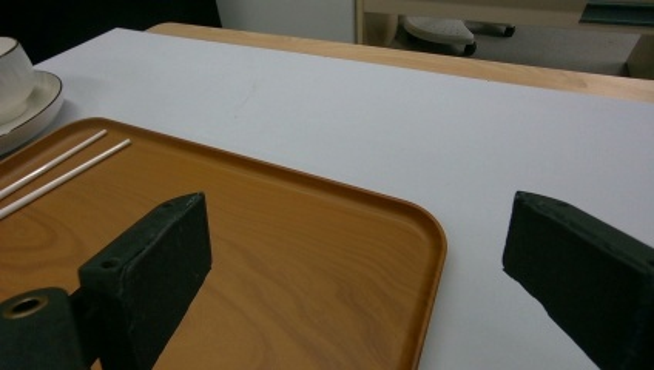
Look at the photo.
Please give distance of pixel 531,173 from pixel 366,275. [cm] A rough figure will do. I get 16 centimeters.
distance camera pixel 531,173
[cm] A rough figure will do. Depth: 26 centimeters.
How far away from the viewer does pixel 158,161 sit? [cm] A rough figure will do. I'd say 30 centimeters.
Is it pixel 341,88 or pixel 446,296 that's farther from the camera? Pixel 341,88 is further away.
How far away does pixel 341,207 sit from the point where this was shot? [cm] A rough figure will do. Depth: 25 centimeters.
What's the distance to pixel 443,350 from the camera position? [cm] A rough figure will do. About 17 centimeters.
What distance separates pixel 341,88 from pixel 446,296? [cm] A rough figure will do. About 25 centimeters, straight-line.
